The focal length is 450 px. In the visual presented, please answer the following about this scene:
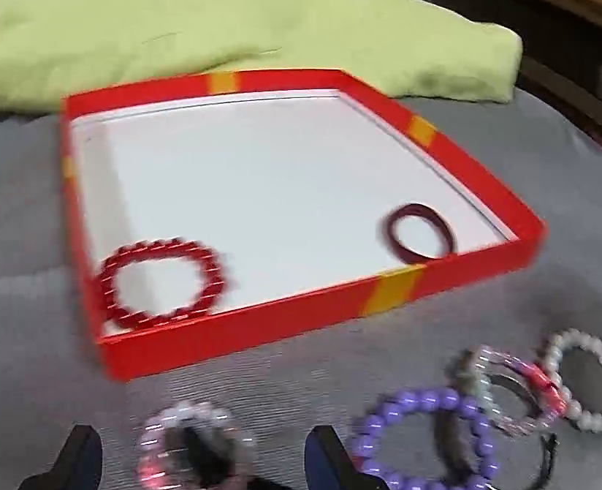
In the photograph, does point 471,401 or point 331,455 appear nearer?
point 331,455

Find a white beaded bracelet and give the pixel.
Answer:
(587, 382)

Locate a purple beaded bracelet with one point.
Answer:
(426, 448)

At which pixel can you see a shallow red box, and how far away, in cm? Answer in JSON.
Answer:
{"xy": [456, 273], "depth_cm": 22.5}

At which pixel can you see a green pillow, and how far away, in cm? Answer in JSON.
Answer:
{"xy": [127, 38], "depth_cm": 35.1}

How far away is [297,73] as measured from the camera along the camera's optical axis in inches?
15.98

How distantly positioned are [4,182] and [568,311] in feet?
1.26

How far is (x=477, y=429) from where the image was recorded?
0.16m

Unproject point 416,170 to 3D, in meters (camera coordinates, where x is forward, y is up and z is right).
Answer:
(0.330, 0.058, 0.089)

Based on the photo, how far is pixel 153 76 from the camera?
0.37m

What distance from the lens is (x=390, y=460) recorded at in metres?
0.16

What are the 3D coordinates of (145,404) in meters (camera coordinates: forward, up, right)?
(0.160, -0.062, -0.060)

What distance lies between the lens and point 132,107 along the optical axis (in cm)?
35.3

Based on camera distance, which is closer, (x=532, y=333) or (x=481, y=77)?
(x=532, y=333)

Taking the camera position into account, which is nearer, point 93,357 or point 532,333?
point 93,357

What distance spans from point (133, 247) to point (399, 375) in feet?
0.48

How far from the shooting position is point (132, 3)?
0.37 metres

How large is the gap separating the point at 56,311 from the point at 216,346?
83 millimetres

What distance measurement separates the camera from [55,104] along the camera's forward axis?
1.114 feet

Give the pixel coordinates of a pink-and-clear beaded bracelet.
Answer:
[197, 452]

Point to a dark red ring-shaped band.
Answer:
(415, 232)

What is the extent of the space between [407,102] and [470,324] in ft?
1.05

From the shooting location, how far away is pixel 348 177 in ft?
1.00
